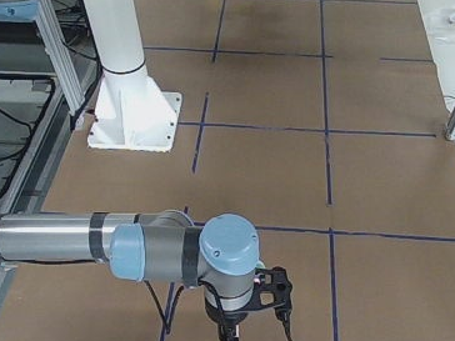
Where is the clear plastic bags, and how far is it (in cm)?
(453, 26), 195.4 cm
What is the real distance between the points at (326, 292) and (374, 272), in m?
0.14
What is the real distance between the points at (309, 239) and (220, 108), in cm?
59.0
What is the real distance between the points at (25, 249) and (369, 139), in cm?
108.8
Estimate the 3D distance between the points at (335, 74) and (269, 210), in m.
0.68
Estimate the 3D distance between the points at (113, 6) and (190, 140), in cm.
43.9
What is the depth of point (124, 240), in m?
0.59
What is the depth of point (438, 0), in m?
2.13
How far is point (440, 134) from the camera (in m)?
1.45
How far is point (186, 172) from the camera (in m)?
1.36
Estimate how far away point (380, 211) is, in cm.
128.3
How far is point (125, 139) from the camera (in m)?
1.40
